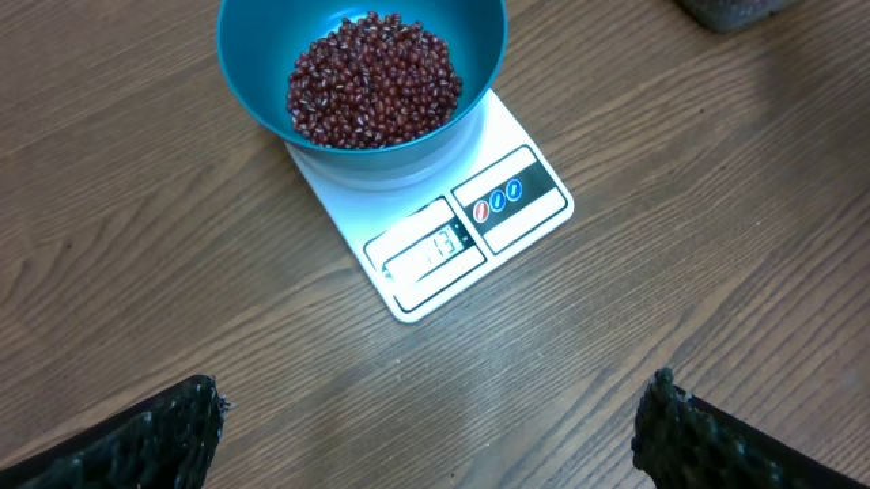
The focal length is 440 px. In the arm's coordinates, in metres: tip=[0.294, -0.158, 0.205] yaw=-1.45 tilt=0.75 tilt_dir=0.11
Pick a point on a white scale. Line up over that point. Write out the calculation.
White scale: at (437, 222)
Spot straight below the gripper: (431, 385)
Offset right in the image ≈ 0.003 m
Offset up in the image ≈ 0.109 m
Image right, in the arm's axes = (cos(yaw), sin(yaw)) = (cos(-1.45), sin(-1.45)) = (0.121, -0.993)
Image up, in the arm's axes = (-sin(yaw), cos(yaw)) = (0.993, 0.121)
Move = offset right × image right + offset up × image up = 0.003 × (0.121, -0.993) + 0.109 × (0.993, 0.121) = (0.109, 0.010) m
Target = tip + move = (0.294, -0.158) + (0.109, 0.010) = (0.403, -0.148) m
Distance to move = √(0.109² + 0.010²) = 0.109 m
Lined up to begin with (within 0.02 m)? 0.109 ≥ 0.02, so no
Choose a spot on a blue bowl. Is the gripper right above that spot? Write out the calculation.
Blue bowl: at (267, 27)
Spot straight below the gripper: (431, 385)
Offset right in the image ≈ -0.109 m
Offset up in the image ≈ 0.223 m
Image right, in the arm's axes = (cos(yaw), sin(yaw)) = (cos(-1.45), sin(-1.45)) = (0.121, -0.993)
Image up, in the arm's axes = (-sin(yaw), cos(yaw)) = (0.993, 0.121)
Move = offset right × image right + offset up × image up = -0.109 × (0.121, -0.993) + 0.223 × (0.993, 0.121) = (0.208, 0.135) m
Target = tip + move = (0.294, -0.158) + (0.208, 0.135) = (0.502, -0.023) m
Distance to move = √(0.208² + 0.135²) = 0.248 m
Lined up (within 0.02 m)? 0.248 ≥ 0.02, so no
